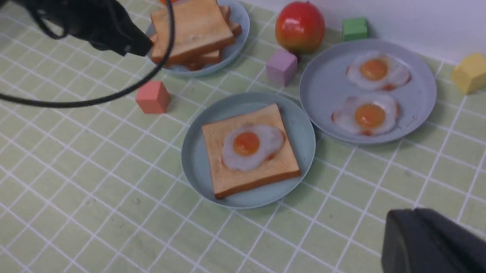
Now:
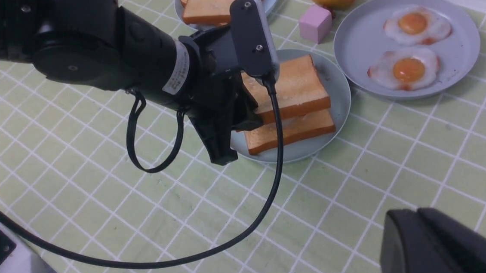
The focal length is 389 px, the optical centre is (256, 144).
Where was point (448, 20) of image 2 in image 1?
[407, 68]
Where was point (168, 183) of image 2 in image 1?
[131, 229]
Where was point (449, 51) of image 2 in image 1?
[408, 98]
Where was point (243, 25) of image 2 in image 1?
moved
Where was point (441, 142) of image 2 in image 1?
[401, 188]
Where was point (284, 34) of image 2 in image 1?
[252, 76]
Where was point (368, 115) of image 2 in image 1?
[332, 160]
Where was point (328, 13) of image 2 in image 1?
[294, 57]
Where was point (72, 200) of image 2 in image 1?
[30, 246]
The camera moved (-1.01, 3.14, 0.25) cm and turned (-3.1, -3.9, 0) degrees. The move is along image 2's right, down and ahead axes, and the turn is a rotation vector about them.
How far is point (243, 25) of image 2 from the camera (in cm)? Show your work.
Same point in image 1: it moved, so can't triangulate
Depth by eye ≈ 35.3 cm
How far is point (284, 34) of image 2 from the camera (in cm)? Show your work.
Same point in image 1: (252, 76)
Lens distortion: small
With the camera's turn undone = (252, 76) rotated by (3.1, 3.9, 0) degrees = (279, 54)
Parallax in y = 54 - 34 = 20 px
Pixels from centre = 54 - 144 = -90 px
Depth = (focal length · move down - pixels from centre · move ahead) / parallax = (389 · 3.14 - (-90) · 0.25) / 20 = (1221.46 - (-22.5)) / 20 = 1243.96 / 20 = 62.2 cm
